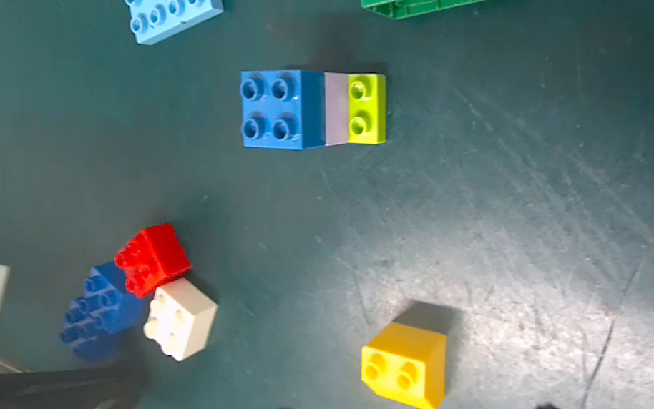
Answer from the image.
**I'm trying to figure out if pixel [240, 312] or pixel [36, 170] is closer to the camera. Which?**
Pixel [240, 312].

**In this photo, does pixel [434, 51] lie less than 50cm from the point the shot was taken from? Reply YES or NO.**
YES.

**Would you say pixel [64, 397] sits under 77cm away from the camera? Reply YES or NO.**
YES.

